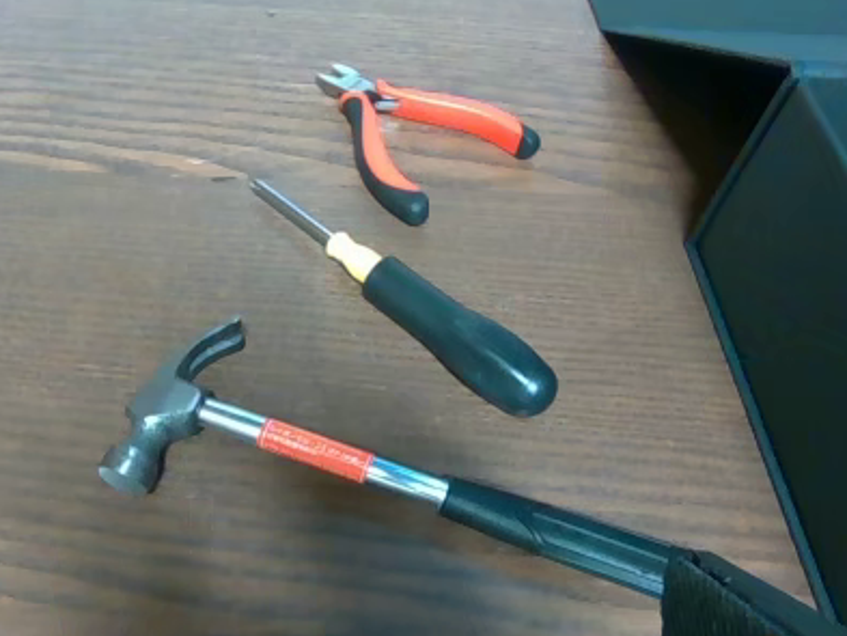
Operator: Work out how much the end effector should move sideways and vertically to point at the pliers. Use cm.
Robot: 1.9 cm right / 3.0 cm up
Operator: Q: lateral offset of the screwdriver from the end effector's fingertips. Use cm.
Robot: 4.9 cm right
Operator: Tool tip moves 7 cm along its heading. Still short of the screwdriver afterwards? (yes/no)
Robot: yes
Operator: 55 cm forward along the gripper axis — would that still leave it short of the pliers? (yes/no)
Robot: no
